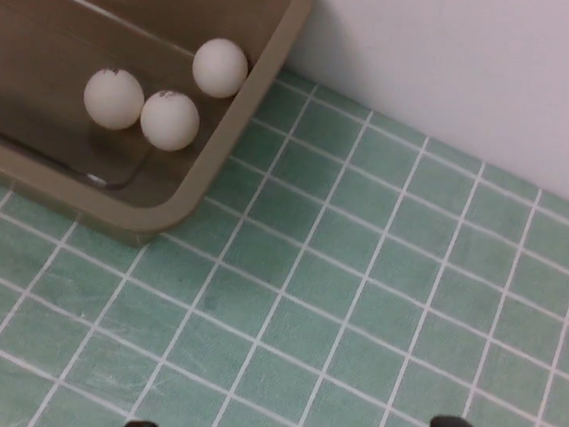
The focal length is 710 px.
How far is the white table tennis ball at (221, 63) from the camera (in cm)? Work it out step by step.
True size ≈ 3.9 cm
Edge pixels: (207, 93), (232, 42)
Size in the image = √((232 - 207)² + (93 - 42)²) = 57 px
Depth = focal length · true size / size in the image = 710 · 3.9 / 57 = 48.6 cm
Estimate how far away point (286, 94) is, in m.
0.540
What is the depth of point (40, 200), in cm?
46.6
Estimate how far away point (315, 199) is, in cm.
51.0
